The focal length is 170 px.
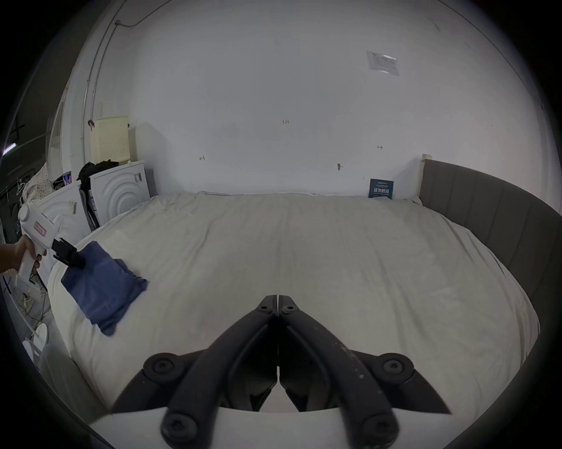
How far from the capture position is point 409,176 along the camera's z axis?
90.5cm

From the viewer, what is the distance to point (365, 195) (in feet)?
3.39

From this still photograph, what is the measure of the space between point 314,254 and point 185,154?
1275 mm

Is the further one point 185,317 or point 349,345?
point 185,317

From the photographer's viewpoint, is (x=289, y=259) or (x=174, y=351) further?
(x=289, y=259)

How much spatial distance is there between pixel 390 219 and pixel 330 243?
357 mm

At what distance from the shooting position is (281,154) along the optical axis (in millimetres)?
1021

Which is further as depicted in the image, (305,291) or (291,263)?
(291,263)

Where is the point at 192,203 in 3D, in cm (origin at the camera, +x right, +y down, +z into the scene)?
(-51.6, -12.2, 87.1)

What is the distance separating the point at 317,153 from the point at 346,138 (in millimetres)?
209

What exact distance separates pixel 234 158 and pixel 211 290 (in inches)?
39.12

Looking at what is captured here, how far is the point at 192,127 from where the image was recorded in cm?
101.5

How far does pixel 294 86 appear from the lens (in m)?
0.81

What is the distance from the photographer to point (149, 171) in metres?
1.24

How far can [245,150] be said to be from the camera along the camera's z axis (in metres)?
1.04

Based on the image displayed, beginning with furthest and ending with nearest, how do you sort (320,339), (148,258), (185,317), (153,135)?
1. (153,135)
2. (148,258)
3. (185,317)
4. (320,339)

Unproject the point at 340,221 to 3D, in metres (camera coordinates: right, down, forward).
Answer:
(0.227, -0.012, 0.613)

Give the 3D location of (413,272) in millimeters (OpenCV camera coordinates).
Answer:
(337, 121, 326)

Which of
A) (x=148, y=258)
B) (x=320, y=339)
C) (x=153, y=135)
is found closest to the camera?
(x=320, y=339)

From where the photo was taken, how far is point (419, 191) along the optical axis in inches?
33.04

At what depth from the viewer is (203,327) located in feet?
0.78

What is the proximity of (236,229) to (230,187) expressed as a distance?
71.3 cm

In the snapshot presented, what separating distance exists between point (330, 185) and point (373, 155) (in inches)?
14.00
